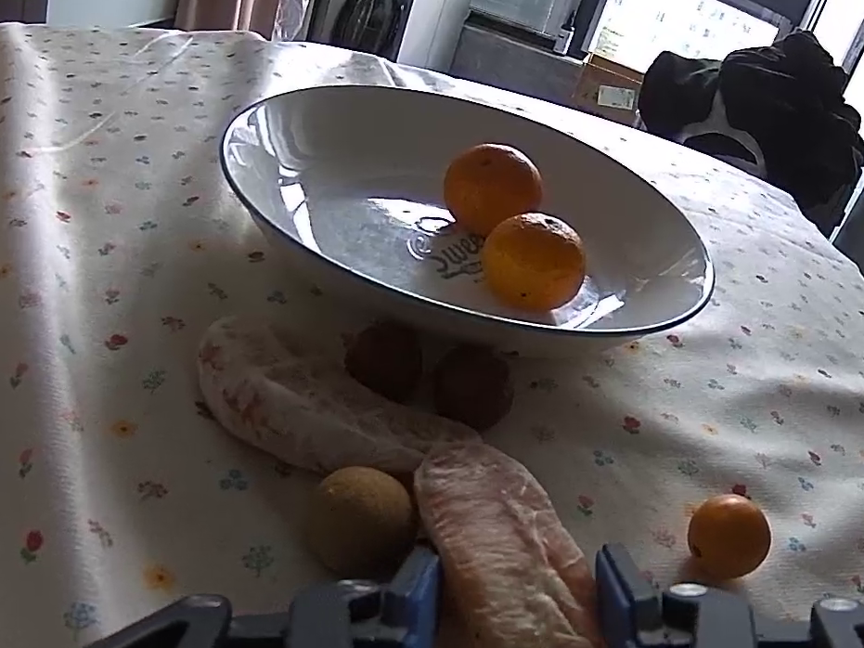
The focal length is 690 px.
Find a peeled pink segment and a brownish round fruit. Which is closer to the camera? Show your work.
Peeled pink segment: at (266, 389), depth: about 16.8 cm
Brownish round fruit: at (726, 531), depth: about 19.0 cm
Comparison: 16.8 < 19.0
Answer: peeled pink segment
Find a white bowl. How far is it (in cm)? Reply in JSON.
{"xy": [339, 171], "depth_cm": 29.5}
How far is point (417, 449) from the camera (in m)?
0.177
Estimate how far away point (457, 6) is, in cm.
238.5
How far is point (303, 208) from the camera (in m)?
0.266
